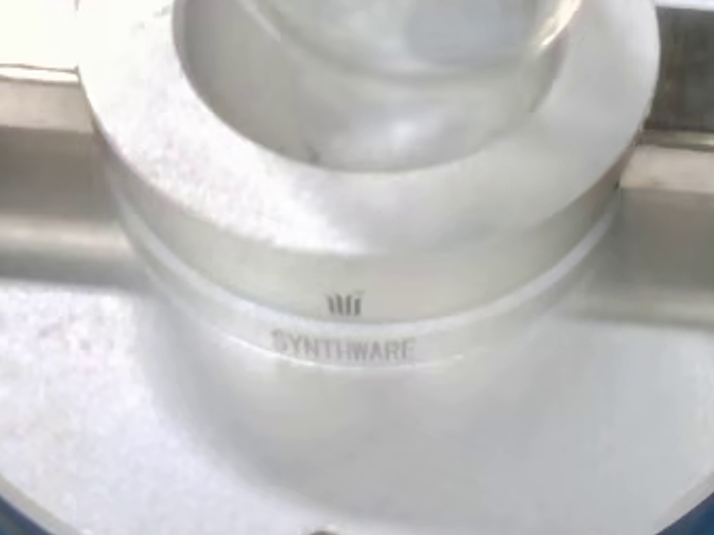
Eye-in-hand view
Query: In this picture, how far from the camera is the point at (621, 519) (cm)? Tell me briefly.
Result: Roughly 17.0 cm from the viewpoint.
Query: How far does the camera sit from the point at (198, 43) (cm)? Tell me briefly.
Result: Estimated at 17.8 cm.
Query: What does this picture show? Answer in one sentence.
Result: A close-up, slightly blurry view of a round silvery metal block marked "SYNTHWARE", with a clear, glass-like item in its central opening and a wide pale metal surface around its base.
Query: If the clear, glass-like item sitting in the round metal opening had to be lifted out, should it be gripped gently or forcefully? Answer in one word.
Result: Gently
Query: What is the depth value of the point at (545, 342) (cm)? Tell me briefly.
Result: Approximately 18.1 cm.
